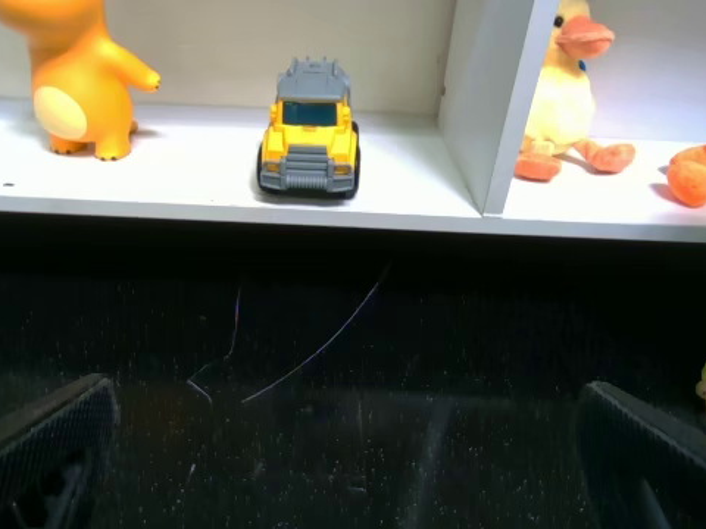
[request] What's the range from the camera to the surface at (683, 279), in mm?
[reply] The camera is 426 mm from the surface at (683, 279).
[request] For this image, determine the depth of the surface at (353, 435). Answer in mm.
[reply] Approximately 269 mm.
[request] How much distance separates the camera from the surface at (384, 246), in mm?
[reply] Roughly 437 mm.
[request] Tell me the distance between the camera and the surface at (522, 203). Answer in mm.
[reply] About 316 mm.
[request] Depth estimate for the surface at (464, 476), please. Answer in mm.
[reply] Depth: 254 mm.
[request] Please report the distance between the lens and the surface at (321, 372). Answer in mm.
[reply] The camera is 306 mm from the surface at (321, 372).
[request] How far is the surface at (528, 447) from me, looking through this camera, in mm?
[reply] Estimated at 273 mm.
